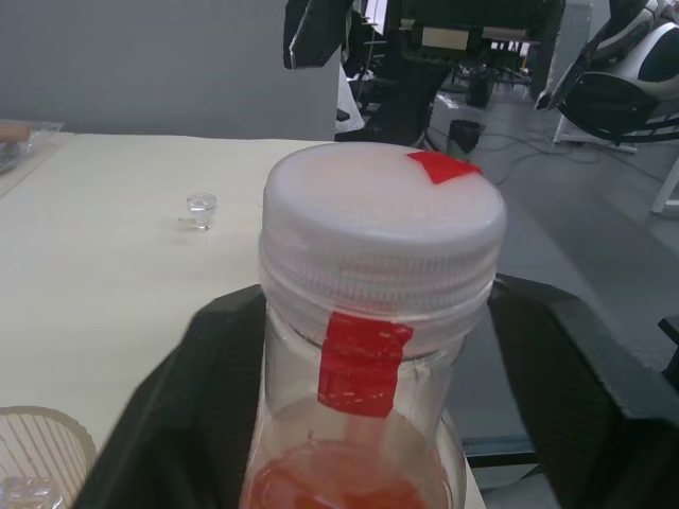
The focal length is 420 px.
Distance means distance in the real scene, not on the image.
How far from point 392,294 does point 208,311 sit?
0.037 metres

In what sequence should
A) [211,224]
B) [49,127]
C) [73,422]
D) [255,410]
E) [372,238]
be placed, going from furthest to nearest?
[49,127] > [211,224] > [73,422] > [255,410] > [372,238]

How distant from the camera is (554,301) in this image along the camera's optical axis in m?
0.072

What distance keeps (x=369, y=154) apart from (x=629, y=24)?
0.272 meters

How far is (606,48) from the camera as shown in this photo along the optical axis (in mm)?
258

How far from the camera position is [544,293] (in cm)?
7.6

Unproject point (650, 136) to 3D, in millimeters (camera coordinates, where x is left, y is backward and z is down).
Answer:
(-202, -267, -78)

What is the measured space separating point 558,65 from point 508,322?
84 mm

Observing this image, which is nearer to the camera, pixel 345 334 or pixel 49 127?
pixel 345 334

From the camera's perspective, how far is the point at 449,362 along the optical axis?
79 millimetres

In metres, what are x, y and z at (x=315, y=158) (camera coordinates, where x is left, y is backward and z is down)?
(0.004, -0.069, -0.016)

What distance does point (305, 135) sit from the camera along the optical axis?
670 millimetres

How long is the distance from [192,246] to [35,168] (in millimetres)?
265

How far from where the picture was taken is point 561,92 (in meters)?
0.122

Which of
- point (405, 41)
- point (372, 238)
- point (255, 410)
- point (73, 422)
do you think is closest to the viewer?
point (372, 238)

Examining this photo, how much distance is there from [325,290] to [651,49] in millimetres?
293

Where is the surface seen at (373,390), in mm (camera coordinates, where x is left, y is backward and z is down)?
(-6, -70, 22)

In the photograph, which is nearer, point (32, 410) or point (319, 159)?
point (319, 159)

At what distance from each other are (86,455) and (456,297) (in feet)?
0.434

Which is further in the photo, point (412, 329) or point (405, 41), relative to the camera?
point (405, 41)

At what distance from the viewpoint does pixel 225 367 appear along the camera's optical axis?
0.213ft

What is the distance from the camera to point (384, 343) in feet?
0.211

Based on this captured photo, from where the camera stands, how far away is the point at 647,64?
249 millimetres
